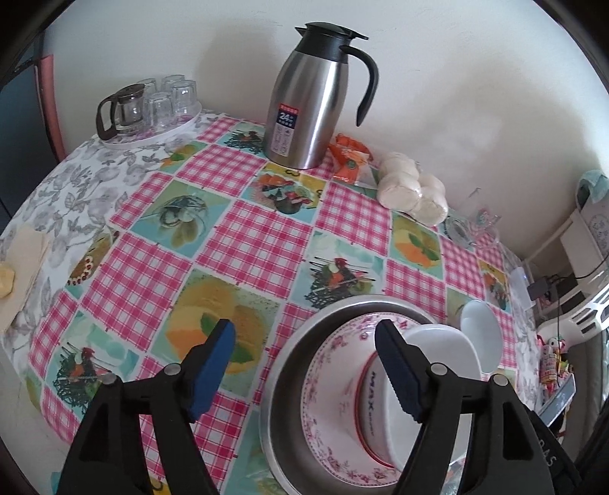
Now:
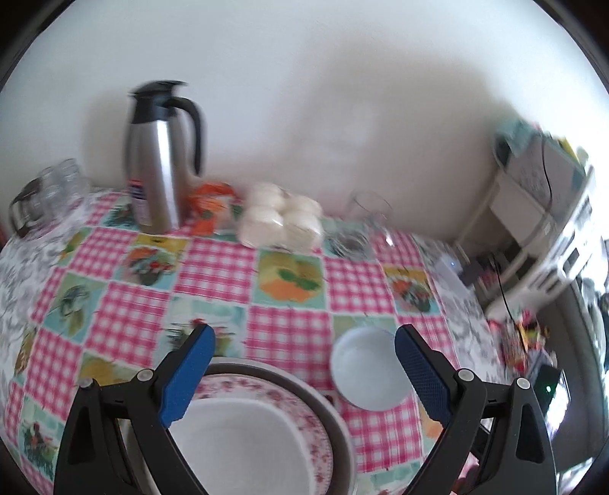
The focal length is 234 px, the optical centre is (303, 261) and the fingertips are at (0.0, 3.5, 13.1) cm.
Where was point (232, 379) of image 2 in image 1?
[397, 320]
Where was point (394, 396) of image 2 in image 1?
[489, 364]
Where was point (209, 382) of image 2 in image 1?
[378, 319]
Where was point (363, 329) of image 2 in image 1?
[478, 303]
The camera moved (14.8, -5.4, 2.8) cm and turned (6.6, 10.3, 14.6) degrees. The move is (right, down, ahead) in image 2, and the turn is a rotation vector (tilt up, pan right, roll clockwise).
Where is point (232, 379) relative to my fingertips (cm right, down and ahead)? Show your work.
Same point in image 1: (397, 320)
Lens distortion: too large to triangulate
Estimated depth ≈ 21.2 cm
Right of the camera ≈ -7.4 cm
Down from the camera ≈ 12.2 cm
Offset = (right, down, depth) - fingertips = (-7.4, 12.2, 21.2) - (0.0, 3.5, 13.1) = (-7.4, 8.7, 8.1) cm
Is that point where the fingertips would close? no
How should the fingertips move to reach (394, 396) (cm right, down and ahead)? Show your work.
Same point in image 1: (489, 364)
Lens distortion: too large to triangulate
Estimated depth ≈ 24.1 cm
Right of the camera ≈ 11.3 cm
Down from the camera ≈ 16.7 cm
Offset = (right, down, depth) - fingertips = (11.3, 16.7, 24.1) - (0.0, 3.5, 13.1) = (11.3, 13.2, 11.0) cm
Is that point where the fingertips would close? no
